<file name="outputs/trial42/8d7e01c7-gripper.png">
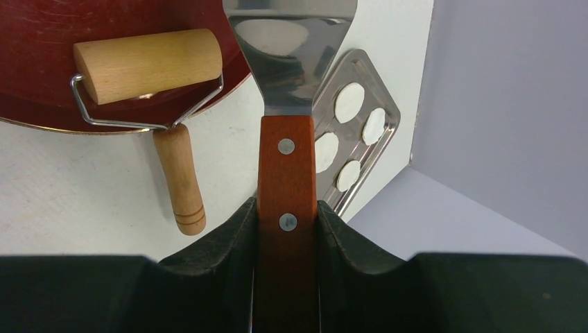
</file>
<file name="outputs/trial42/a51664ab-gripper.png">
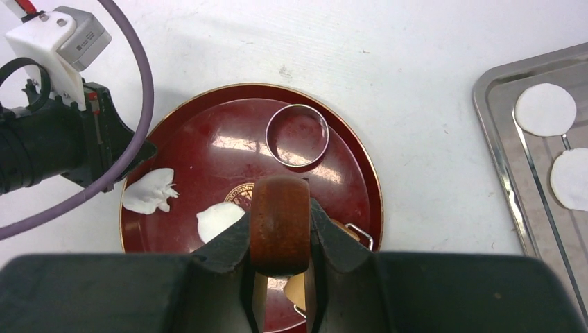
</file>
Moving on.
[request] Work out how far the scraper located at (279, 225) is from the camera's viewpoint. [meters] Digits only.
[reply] 0.086
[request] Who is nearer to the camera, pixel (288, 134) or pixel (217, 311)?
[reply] pixel (217, 311)
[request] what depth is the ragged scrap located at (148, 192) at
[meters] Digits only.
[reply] 0.355
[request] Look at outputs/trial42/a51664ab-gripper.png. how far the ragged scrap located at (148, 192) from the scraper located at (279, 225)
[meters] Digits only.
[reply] 0.317
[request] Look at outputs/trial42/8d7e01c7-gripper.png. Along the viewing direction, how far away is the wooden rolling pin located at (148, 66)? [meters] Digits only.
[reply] 0.206
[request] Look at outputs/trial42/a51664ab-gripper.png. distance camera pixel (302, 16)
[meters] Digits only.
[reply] 0.383
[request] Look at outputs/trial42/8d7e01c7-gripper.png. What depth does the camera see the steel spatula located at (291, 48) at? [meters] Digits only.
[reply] 0.122
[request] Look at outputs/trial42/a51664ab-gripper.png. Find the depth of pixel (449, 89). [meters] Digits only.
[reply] 0.357
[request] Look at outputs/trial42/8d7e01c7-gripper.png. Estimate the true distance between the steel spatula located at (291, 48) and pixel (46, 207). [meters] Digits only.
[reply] 0.247
